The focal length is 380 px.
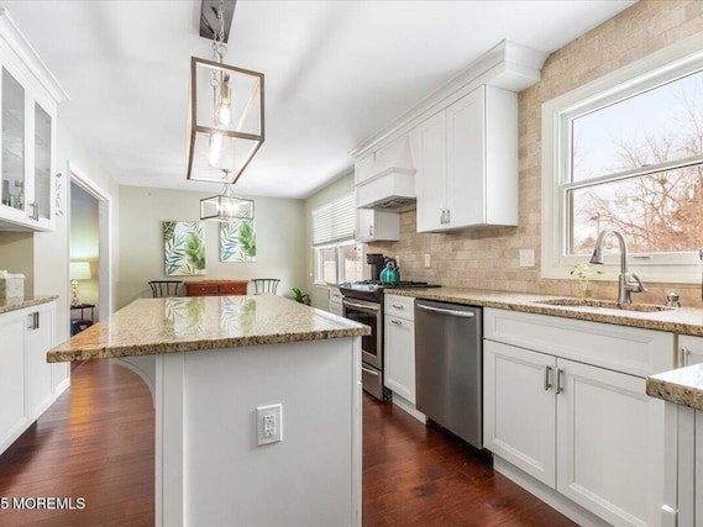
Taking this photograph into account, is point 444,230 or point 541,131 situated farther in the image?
point 444,230

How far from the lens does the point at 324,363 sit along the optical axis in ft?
4.35

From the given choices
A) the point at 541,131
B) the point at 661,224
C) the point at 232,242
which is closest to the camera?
the point at 661,224

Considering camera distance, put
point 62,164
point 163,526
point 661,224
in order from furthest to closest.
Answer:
point 62,164 → point 661,224 → point 163,526

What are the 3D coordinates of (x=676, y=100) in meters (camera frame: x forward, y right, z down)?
(1.86, 1.62, -0.81)

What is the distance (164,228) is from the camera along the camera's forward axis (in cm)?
631

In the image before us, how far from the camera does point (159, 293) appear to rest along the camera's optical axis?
20.5 ft

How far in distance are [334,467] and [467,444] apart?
1.31m

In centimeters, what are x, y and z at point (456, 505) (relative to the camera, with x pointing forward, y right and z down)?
(176, 49, 113)

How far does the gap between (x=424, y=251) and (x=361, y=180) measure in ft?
3.52

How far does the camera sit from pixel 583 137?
2.30m

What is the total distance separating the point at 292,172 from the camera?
5263 mm

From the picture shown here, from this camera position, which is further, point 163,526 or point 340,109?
point 340,109

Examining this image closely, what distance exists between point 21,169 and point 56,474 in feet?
6.11

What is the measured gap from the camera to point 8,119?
2.32 meters

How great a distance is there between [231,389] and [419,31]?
213 cm

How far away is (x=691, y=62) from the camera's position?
1756mm

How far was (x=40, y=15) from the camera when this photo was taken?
2.04 m

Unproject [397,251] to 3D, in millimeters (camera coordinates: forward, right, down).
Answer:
(4168, 508, -137)

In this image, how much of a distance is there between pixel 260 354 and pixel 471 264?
86.7 inches

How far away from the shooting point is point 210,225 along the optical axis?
6.60m

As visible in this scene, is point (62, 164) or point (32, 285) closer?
point (32, 285)

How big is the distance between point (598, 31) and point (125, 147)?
4.43 meters
